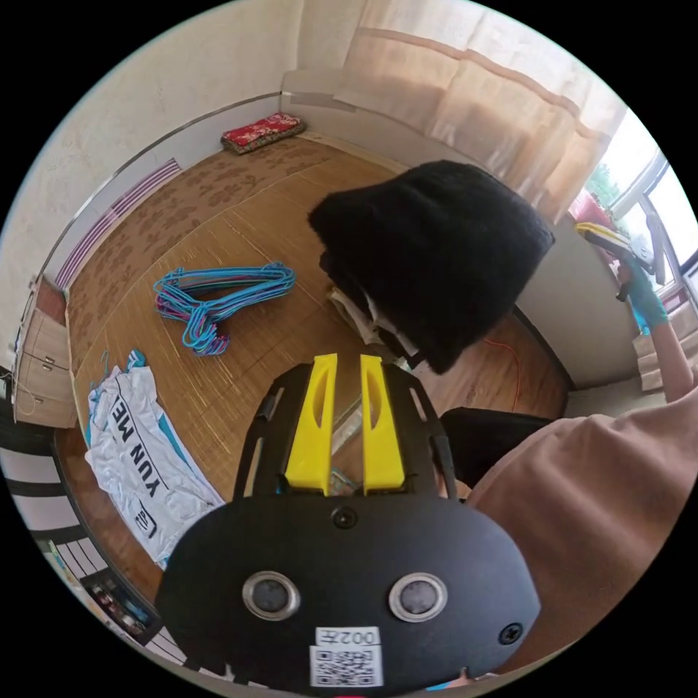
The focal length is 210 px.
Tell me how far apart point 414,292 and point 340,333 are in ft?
1.18

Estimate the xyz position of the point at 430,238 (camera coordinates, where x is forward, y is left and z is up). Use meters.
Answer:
(0.253, -0.112, 0.154)

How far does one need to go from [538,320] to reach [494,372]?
2.148ft

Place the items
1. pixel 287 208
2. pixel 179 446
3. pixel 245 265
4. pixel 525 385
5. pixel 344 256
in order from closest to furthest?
1. pixel 344 256
2. pixel 179 446
3. pixel 245 265
4. pixel 287 208
5. pixel 525 385

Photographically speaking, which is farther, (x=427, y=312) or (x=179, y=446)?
(x=179, y=446)

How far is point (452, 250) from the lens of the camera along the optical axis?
24.8 centimetres

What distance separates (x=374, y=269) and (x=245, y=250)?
61.6cm

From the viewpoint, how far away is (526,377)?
122.9cm

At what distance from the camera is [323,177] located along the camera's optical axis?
33.33 inches

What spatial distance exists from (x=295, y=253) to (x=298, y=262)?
4.3 centimetres

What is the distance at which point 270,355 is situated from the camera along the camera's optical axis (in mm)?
567

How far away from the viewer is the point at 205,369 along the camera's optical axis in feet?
1.75

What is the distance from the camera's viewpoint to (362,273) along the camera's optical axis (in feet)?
0.98

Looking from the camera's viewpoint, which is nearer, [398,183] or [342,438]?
[398,183]

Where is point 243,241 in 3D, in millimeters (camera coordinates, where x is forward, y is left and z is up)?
(677, 406, 412)

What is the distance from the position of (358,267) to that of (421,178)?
0.21 m

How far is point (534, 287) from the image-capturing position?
1.12 meters

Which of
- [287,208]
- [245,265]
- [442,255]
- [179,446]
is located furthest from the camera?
[287,208]

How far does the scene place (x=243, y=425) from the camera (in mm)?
499

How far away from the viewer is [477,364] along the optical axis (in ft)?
3.92

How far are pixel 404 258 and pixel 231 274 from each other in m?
0.49

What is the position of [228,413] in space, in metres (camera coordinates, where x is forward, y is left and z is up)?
(0.504, 0.336, -0.178)

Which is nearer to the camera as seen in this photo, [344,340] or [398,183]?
[398,183]
